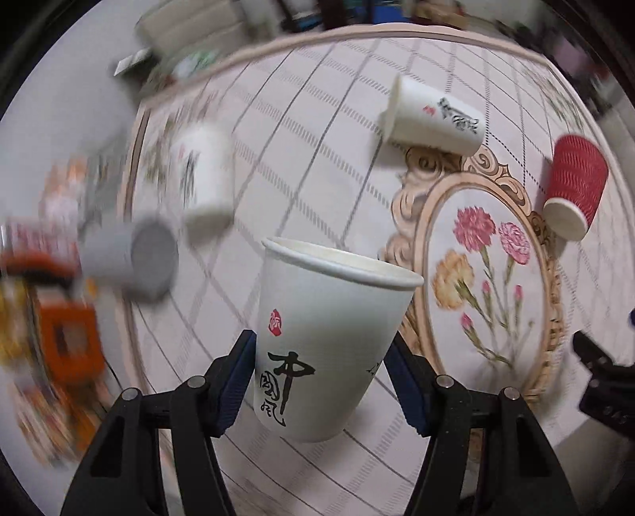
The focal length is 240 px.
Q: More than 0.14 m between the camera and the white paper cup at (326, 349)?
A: No
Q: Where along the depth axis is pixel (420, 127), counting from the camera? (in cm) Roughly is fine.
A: 18 cm
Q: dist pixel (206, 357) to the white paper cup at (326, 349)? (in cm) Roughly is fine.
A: 20 cm
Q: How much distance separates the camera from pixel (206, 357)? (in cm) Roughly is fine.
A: 23 cm
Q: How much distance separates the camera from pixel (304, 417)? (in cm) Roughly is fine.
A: 9 cm
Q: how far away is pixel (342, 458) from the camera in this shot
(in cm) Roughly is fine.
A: 20 cm
